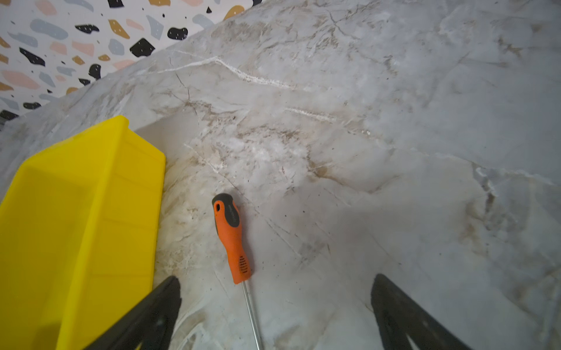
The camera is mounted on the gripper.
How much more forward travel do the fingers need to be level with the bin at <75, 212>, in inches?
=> 7
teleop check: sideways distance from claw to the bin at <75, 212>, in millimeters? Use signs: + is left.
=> 304
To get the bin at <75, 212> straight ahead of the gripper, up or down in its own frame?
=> down
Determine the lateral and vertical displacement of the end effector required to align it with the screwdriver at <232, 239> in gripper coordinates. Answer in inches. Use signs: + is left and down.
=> 2, 2
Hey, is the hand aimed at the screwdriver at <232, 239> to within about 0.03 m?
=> No
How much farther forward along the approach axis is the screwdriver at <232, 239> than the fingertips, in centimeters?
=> 8
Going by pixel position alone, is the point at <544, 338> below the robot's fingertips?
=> Yes
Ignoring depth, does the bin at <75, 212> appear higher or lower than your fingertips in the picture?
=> Higher
